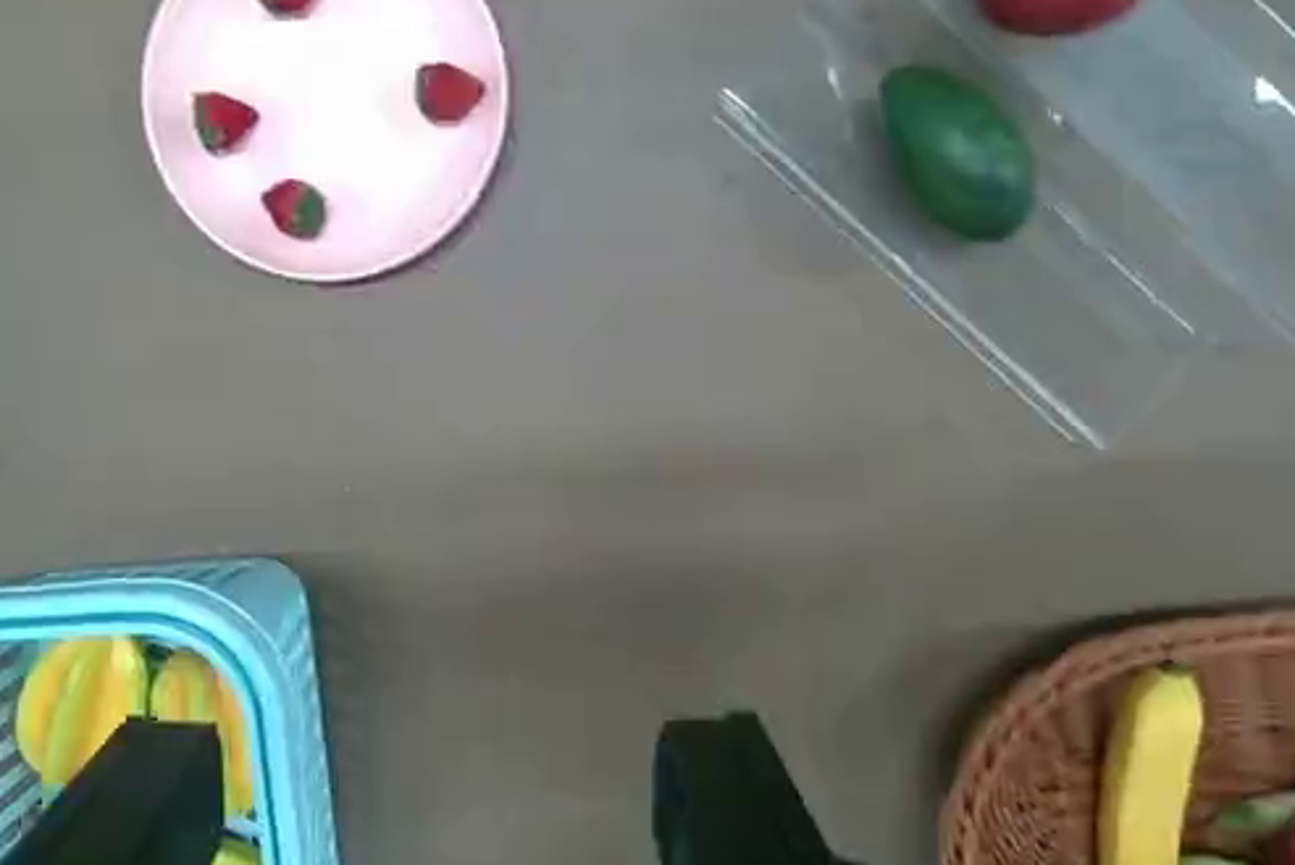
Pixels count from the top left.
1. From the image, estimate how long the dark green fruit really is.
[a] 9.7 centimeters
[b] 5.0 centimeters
[a] 9.7 centimeters
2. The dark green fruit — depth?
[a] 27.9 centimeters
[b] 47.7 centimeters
[b] 47.7 centimeters
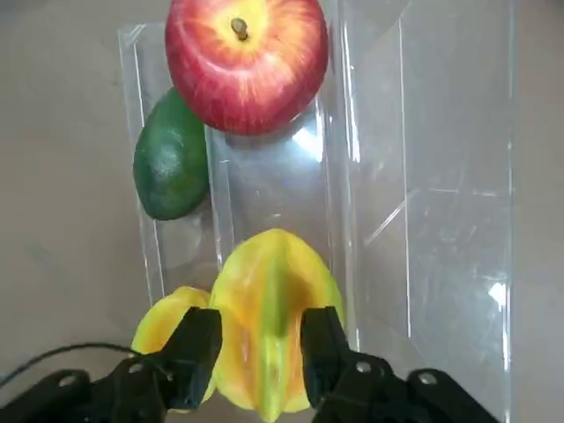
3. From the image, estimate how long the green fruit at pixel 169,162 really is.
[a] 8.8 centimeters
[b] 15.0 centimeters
[a] 8.8 centimeters
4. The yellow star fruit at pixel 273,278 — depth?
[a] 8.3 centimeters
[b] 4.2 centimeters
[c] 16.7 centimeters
[c] 16.7 centimeters
